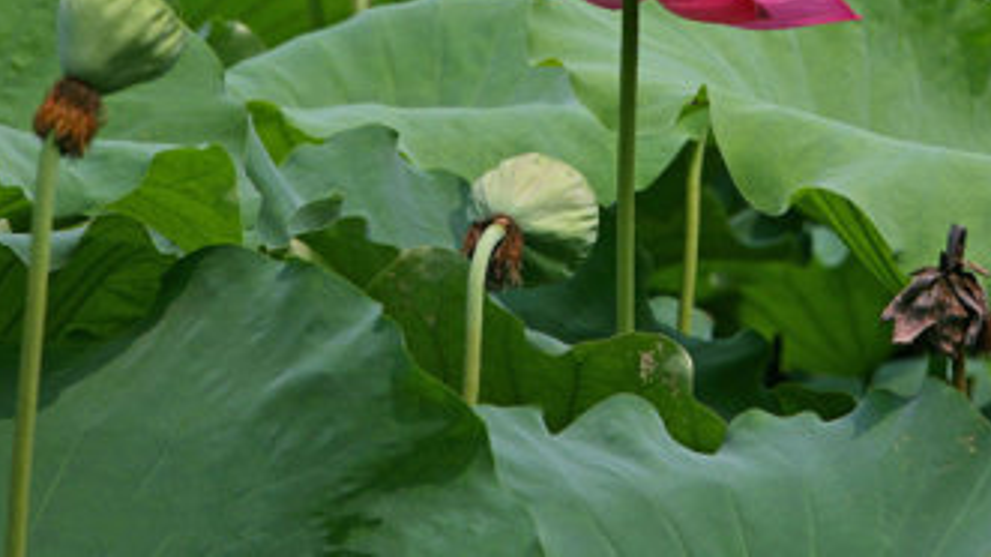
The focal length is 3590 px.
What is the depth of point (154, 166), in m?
1.76
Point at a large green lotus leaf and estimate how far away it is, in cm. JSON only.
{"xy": [971, 169], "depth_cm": 187.5}
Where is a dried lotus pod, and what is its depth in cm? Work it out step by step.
Location: (534, 220)
Edges: (528, 154), (540, 282)
Apparent span = √((540 − 528)² + (282 − 154)²) = 129 px
Real span ≈ 6.8 cm
Depth = focal length × real span ÷ apparent span = 3590 × 6.8 ÷ 129 = 189.2 cm
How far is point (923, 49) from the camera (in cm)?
210.6
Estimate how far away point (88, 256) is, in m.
1.75
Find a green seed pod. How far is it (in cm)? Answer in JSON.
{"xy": [115, 31], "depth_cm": 156.2}
